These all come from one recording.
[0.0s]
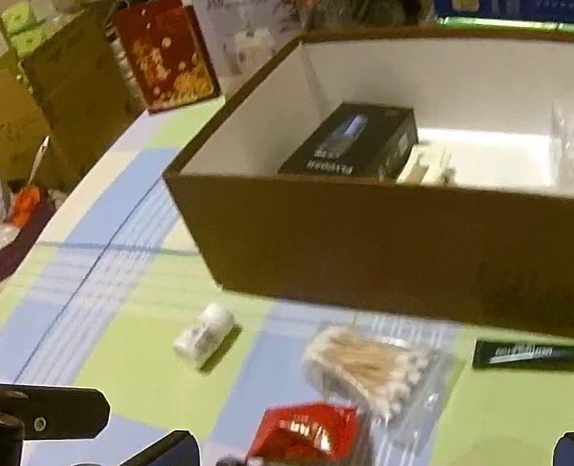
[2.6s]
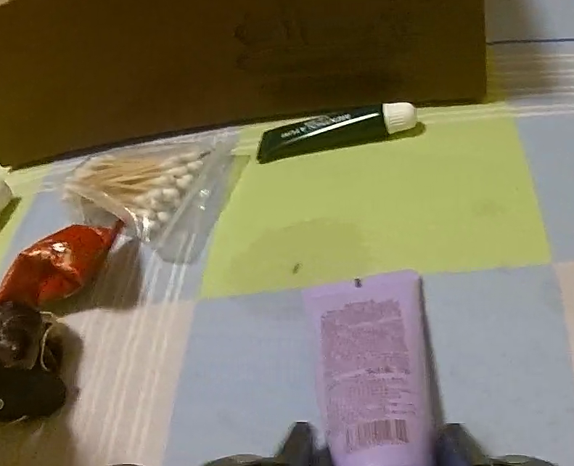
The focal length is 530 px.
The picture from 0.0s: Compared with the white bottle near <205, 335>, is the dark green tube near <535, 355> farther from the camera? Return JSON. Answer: {"value": false}
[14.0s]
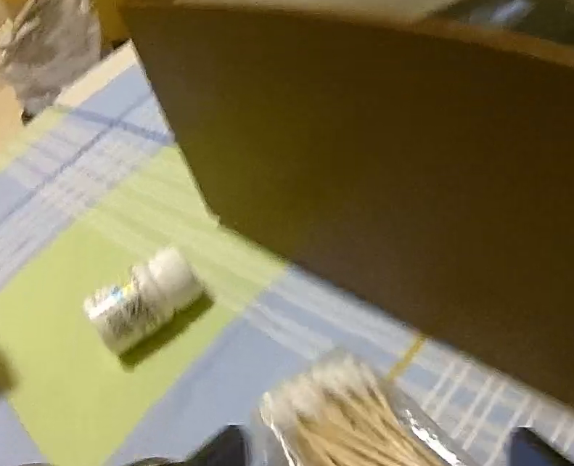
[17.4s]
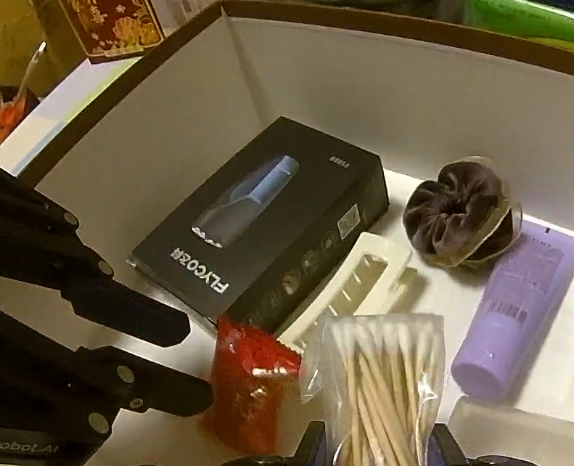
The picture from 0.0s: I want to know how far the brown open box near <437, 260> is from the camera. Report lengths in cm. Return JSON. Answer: {"value_cm": 32.7}
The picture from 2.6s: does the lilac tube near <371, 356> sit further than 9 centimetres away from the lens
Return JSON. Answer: {"value": true}
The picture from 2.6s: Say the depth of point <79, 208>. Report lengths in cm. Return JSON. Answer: {"value_cm": 28.4}
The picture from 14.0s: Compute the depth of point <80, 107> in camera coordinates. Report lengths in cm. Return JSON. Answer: {"value_cm": 43.3}
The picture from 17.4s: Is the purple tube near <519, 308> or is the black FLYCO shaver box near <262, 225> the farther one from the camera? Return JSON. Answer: {"value": "black FLYCO shaver box"}
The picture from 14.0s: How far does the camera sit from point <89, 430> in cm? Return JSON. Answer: {"value_cm": 19.7}
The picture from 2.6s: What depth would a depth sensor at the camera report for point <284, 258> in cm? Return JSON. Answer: {"value_cm": 23.4}
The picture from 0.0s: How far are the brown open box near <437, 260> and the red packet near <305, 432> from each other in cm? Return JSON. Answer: {"value_cm": 13.2}
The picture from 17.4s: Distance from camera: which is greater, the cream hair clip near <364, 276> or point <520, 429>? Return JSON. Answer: {"value": "cream hair clip near <364, 276>"}
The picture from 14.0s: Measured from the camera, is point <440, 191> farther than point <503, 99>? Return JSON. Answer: {"value": true}
